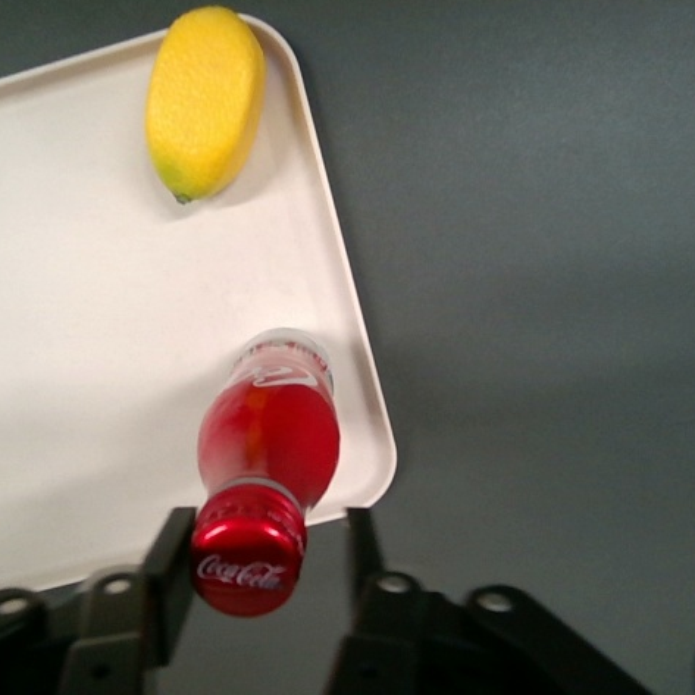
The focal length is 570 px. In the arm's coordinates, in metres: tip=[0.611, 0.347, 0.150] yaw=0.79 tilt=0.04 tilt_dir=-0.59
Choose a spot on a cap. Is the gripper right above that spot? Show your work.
Cap: pixel (249, 563)
Going straight down, the gripper lands at: (263, 537)
Gap right in the image ≈ -0.001 m
Gap up in the image ≈ 0.006 m (as if seen from straight overhead; perspective puts the point's pixel below the landing spot)
Image right, in the arm's axes = (cos(yaw), sin(yaw)) = (cos(0.79), sin(0.79)) = (0.704, 0.710)
Image up, in the arm's axes = (-sin(yaw), cos(yaw)) = (-0.710, 0.704)
Move = gap right × image right + gap up × image up = -0.001 × (0.704, 0.710) + 0.006 × (-0.710, 0.704) = (-0.005, 0.004) m
Goal = tip + move = (0.611, 0.347) + (-0.005, 0.004) = (0.606, 0.351) m
Length of the move = √((-0.005)² + 0.004²) = 0.006 m
Lined up (within 0.02 m)? 0.006 < 0.02, so yes
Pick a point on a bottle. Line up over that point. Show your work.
Bottle: pixel (268, 431)
Going straight down, the gripper lands at: (263, 537)
Gap right in the image ≈ 0.001 m
Gap up in the image ≈ 0.021 m
Image right, in the arm's axes = (cos(yaw), sin(yaw)) = (cos(0.79), sin(0.79)) = (0.704, 0.710)
Image up, in the arm's axes = (-sin(yaw), cos(yaw)) = (-0.710, 0.704)
Move = gap right × image right + gap up × image up = 0.001 × (0.704, 0.710) + 0.021 × (-0.710, 0.704) = (-0.014, 0.015) m
Goal = tip + move = (0.611, 0.347) + (-0.014, 0.015) = (0.597, 0.362) m
Length of the move = √((-0.014)² + 0.015²) = 0.021 m
Lined up to begin with (within 0.02 m)? 0.021 ≥ 0.02, so no
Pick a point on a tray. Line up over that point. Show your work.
Tray: pixel (15, 284)
Going straight down, the gripper lands at: (263, 537)
Gap right in the image ≈ -0.135 m
Gap up in the image ≈ 0.064 m
Image right, in the arm's axes = (cos(yaw), sin(yaw)) = (cos(0.79), sin(0.79)) = (0.704, 0.710)
Image up, in the arm's axes = (-sin(yaw), cos(yaw)) = (-0.710, 0.704)
Move = gap right × image right + gap up × image up = -0.135 × (0.704, 0.710) + 0.064 × (-0.710, 0.704) = (-0.140, -0.051) m
Goal = tip + move = (0.611, 0.347) + (-0.140, -0.051) = (0.471, 0.296) m
Length of the move = √((-0.140)² + (-0.051)²) = 0.149 m
Lined up to begin with (within 0.02 m)? 0.149 ≥ 0.02, so no
